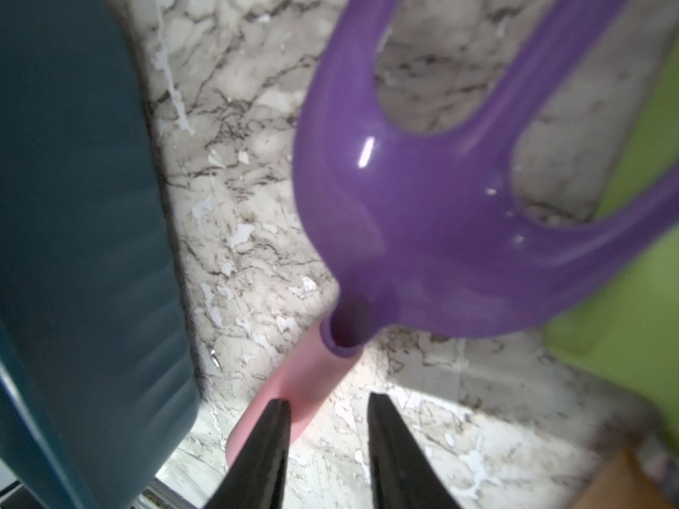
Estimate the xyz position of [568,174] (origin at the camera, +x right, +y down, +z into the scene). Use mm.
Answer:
(50, -16, 66)

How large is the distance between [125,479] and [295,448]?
3.03 inches

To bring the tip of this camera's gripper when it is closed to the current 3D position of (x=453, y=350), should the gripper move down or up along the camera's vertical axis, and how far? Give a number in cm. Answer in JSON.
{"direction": "up", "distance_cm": 2.2}

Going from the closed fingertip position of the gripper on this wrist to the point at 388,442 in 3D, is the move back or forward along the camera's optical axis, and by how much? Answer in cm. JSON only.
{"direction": "back", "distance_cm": 2.0}

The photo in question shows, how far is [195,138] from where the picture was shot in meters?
0.102

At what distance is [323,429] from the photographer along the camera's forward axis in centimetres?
13.2

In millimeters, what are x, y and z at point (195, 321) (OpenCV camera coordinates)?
(-74, 32, 143)

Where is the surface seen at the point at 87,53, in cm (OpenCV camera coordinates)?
(-7.7, -5.7, 8.1)

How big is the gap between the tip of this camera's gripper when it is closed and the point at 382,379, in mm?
22

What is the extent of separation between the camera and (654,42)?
0.179 ft

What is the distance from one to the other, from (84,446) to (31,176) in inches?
3.50

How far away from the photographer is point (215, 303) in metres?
0.131

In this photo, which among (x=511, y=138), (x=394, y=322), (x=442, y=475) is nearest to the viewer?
(x=511, y=138)

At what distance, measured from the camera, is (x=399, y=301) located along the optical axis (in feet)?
0.286

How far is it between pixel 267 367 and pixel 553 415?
0.106 m

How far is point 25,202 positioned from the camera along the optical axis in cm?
6.9

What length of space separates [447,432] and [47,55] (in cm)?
16.3

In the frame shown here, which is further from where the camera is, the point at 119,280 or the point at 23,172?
the point at 119,280

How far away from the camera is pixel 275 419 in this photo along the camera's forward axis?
78 mm

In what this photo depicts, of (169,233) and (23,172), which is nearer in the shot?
(23,172)

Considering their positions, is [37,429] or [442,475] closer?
[37,429]

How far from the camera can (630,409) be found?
78mm

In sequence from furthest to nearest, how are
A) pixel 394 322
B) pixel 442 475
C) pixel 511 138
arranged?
pixel 442 475
pixel 394 322
pixel 511 138

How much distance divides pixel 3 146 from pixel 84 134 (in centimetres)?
2.1

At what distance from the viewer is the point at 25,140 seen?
0.068m

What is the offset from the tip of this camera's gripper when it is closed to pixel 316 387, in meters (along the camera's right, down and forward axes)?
(-0.007, -0.008, 0.002)
